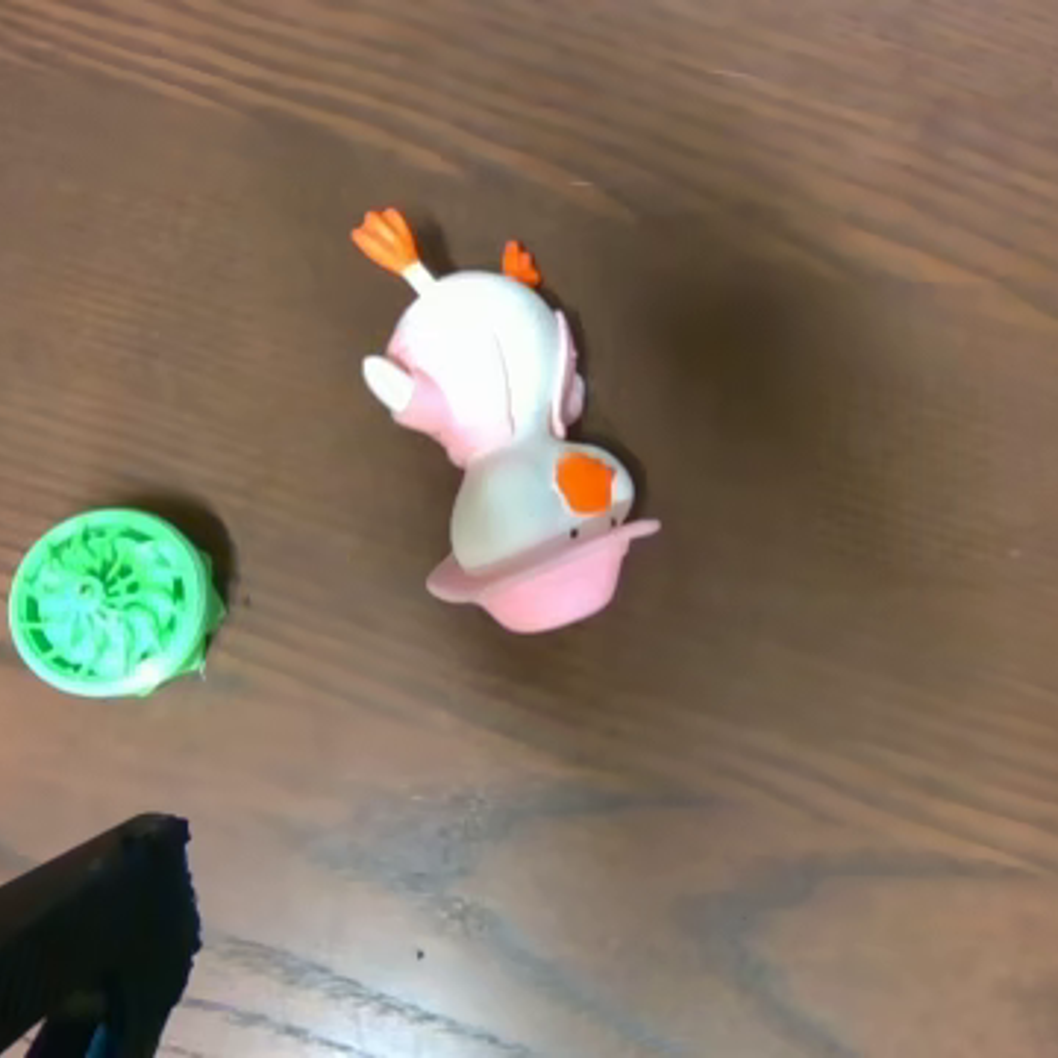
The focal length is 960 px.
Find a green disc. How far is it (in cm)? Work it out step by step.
Position in the image: (119, 601)
Edge pixels: (84, 511), (141, 694)
Span in the image = sqrt((141 - 84)^2 + (694 - 511)^2) = 192 px
Real span ≈ 5.3 cm
Distance from the camera = focal length * real span / span in the image = 960 * 5.3 / 192 = 26.5 cm
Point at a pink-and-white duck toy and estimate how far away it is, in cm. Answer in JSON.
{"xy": [506, 486], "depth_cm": 25.3}
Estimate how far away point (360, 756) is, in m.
0.28
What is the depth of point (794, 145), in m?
0.34
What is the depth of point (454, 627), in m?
0.29
